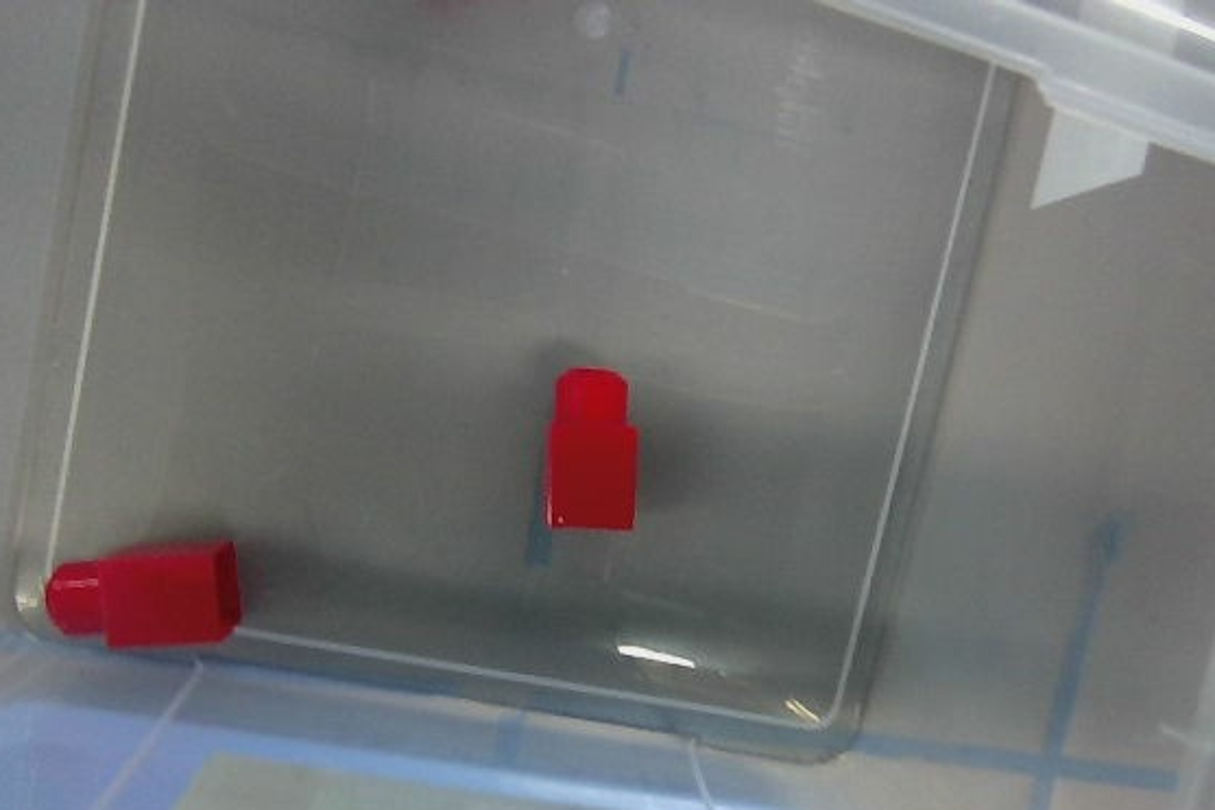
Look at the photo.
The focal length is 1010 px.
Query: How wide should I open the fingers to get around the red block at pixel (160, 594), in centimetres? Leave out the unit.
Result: 3.3
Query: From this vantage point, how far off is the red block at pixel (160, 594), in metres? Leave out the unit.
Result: 0.342
